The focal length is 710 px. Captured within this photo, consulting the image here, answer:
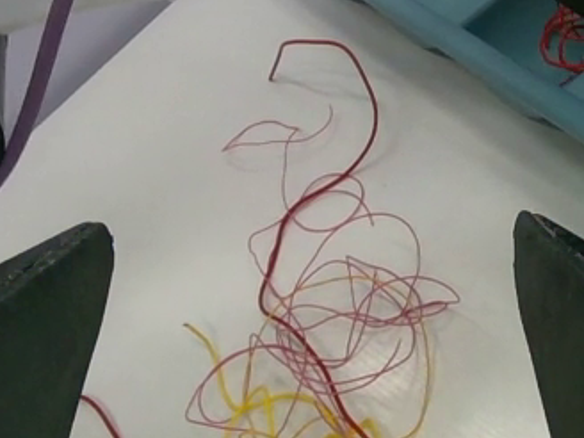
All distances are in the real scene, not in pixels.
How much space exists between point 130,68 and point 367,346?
0.433 metres

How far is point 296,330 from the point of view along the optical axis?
1.589ft

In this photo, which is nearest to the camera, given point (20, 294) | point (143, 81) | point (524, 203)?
point (20, 294)

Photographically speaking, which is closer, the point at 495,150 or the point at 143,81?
the point at 495,150

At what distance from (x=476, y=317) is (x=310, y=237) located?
0.461 feet

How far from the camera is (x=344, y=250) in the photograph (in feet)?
1.660

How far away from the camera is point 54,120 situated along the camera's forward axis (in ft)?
2.445

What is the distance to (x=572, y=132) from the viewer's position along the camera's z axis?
15.18 inches

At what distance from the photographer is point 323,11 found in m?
0.669

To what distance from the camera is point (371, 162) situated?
540mm

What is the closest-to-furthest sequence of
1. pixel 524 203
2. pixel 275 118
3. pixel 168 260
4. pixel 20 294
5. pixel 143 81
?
pixel 20 294, pixel 524 203, pixel 168 260, pixel 275 118, pixel 143 81

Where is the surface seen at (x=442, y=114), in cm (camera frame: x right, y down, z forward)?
(11.8, -8.1, 53.9)

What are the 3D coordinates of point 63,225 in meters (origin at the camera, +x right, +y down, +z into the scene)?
(-0.204, 0.004, 0.645)

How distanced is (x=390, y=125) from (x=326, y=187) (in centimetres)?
7.2

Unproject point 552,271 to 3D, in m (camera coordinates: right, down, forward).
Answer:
(0.046, 0.009, 0.122)

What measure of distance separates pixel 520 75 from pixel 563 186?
93mm

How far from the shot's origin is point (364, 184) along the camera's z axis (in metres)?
0.531

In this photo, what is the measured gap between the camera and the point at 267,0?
717mm

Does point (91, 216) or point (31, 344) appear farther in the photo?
point (91, 216)

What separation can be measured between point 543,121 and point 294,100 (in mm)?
219

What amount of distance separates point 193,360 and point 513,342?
0.220 meters

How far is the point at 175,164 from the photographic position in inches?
24.80
